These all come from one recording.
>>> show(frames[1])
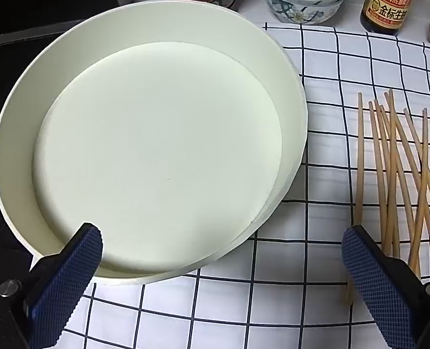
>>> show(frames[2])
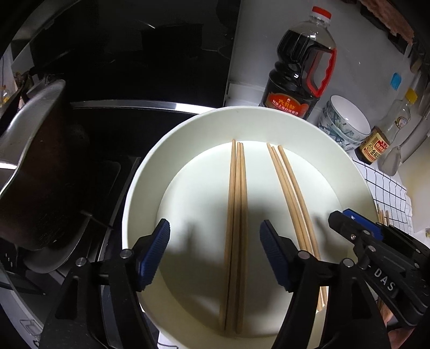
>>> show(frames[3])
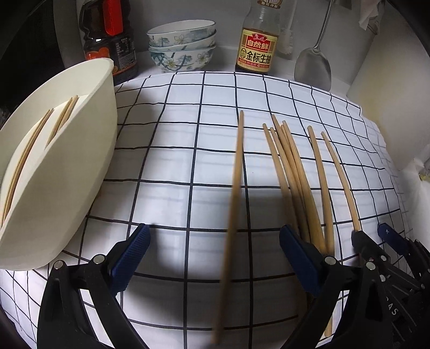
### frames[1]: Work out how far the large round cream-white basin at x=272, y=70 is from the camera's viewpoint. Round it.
28 centimetres

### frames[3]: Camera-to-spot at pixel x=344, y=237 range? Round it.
12 centimetres

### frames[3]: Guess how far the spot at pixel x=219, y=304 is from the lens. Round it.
9 centimetres

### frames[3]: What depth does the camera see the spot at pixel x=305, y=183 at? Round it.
15 centimetres

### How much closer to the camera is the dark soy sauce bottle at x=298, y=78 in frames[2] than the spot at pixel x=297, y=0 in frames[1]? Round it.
11 centimetres

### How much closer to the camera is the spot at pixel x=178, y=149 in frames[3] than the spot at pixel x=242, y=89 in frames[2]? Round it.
17 centimetres

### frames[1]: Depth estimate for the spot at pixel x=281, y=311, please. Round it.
24 centimetres

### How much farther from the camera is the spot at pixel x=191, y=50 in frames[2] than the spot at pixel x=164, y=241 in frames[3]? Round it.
9 centimetres

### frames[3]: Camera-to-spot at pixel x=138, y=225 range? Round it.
12 centimetres

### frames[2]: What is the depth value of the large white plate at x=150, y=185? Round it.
15 centimetres

